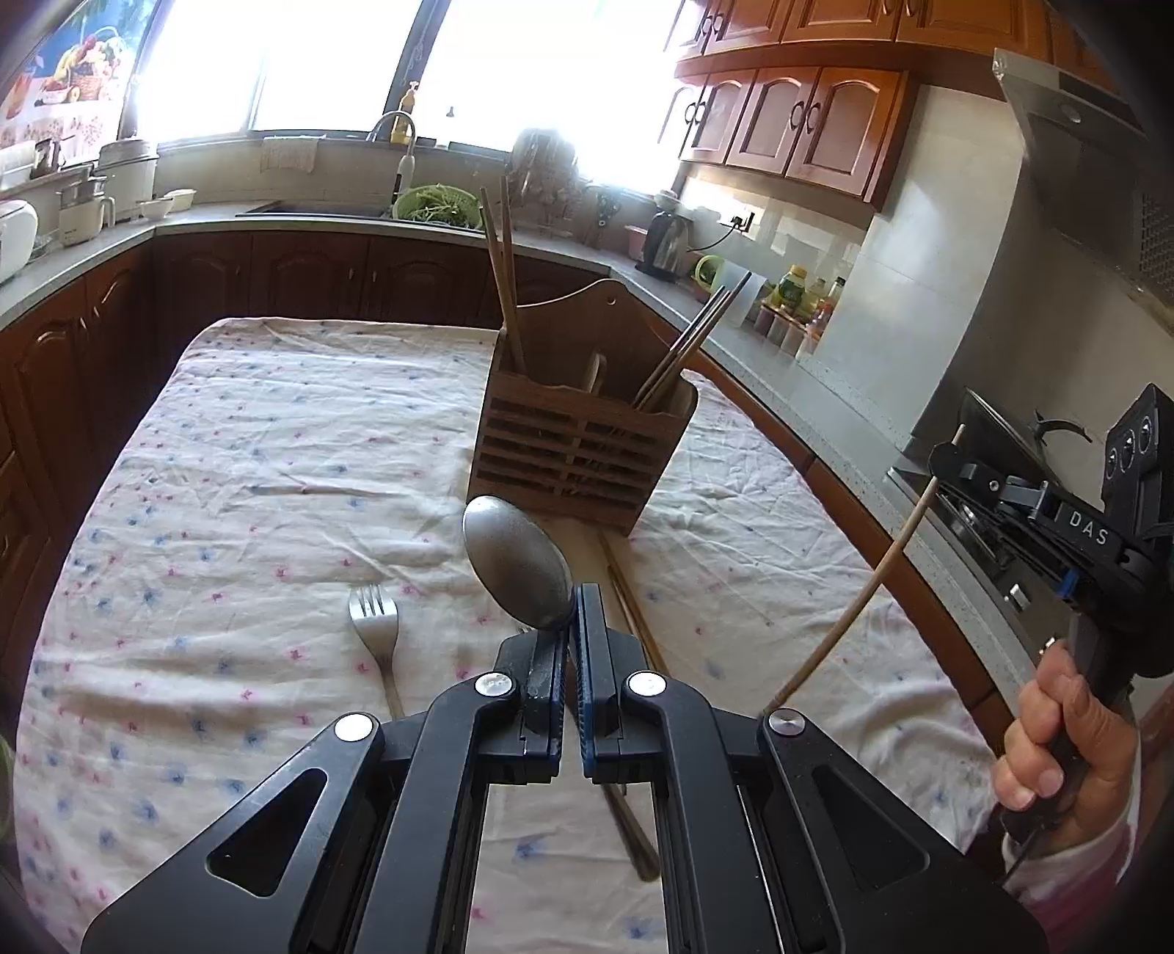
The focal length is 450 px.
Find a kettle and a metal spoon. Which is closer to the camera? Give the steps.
Kettle: pixel (665, 246), depth ≈ 131.3 cm
Metal spoon: pixel (518, 562), depth ≈ 9.5 cm
Compare the depths: 9.5 < 131.3
Answer: metal spoon
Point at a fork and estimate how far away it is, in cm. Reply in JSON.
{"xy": [376, 624], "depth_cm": 23.2}
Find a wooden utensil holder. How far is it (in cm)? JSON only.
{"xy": [584, 456], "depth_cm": 33.3}
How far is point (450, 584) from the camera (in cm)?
28.7
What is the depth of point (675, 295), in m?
1.17
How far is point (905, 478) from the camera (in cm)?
56.0
